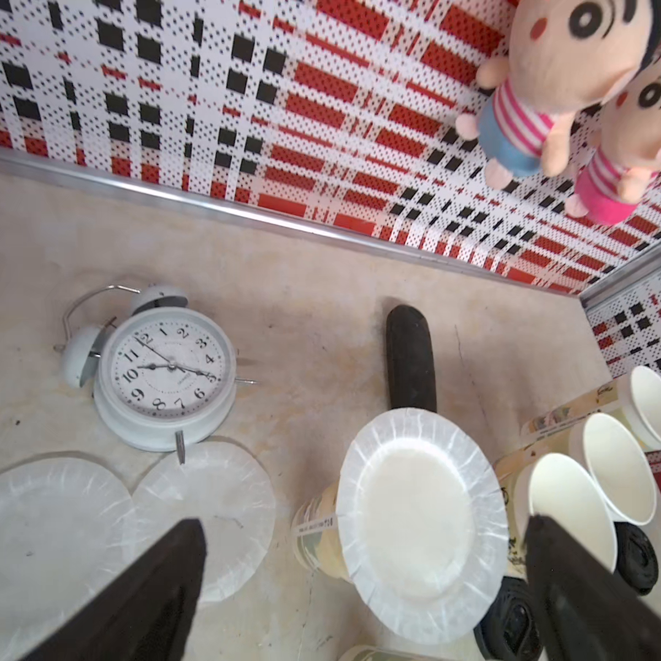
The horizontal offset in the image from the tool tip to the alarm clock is 16.7 centimeters left.
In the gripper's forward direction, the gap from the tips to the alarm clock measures 20.0 centimeters.
